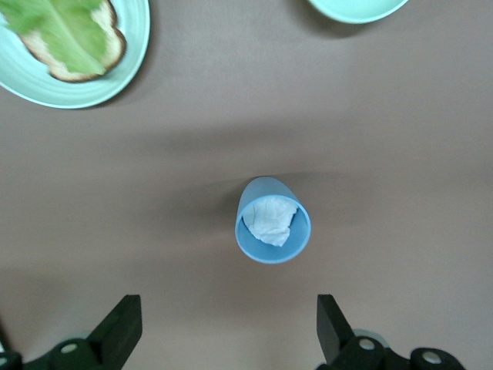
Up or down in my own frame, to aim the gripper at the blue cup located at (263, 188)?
Shift up.
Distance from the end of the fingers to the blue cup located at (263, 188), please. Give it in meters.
approx 0.182 m
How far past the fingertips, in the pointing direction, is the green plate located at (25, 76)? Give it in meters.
I'd say 0.182 m.
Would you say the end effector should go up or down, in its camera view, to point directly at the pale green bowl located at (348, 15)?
Shift up.
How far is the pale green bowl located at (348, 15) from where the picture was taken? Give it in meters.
0.306 m.
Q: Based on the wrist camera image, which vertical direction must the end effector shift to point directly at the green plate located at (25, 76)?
Looks like up.
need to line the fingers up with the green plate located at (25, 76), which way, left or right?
Going by the photo, left.
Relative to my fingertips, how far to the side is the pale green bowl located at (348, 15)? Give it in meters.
Looks like 0.113 m to the right.
